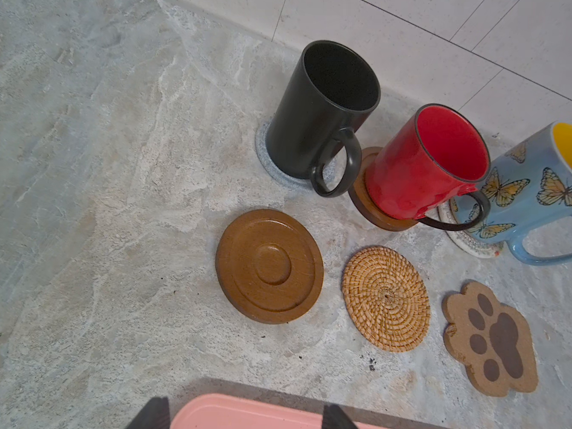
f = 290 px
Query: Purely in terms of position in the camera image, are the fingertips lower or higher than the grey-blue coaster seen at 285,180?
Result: lower
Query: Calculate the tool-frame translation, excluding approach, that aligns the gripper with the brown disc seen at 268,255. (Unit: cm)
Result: right 2.7 cm, down 5.0 cm
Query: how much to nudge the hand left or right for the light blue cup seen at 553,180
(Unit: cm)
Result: right 30.5 cm
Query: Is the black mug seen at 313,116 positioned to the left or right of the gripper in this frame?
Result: right
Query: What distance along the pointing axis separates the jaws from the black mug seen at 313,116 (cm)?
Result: about 22.0 cm
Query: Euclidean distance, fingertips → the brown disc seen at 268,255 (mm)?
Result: about 203 mm
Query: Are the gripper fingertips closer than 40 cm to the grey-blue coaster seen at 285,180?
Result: yes
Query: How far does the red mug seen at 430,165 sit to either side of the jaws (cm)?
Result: right 17.8 cm
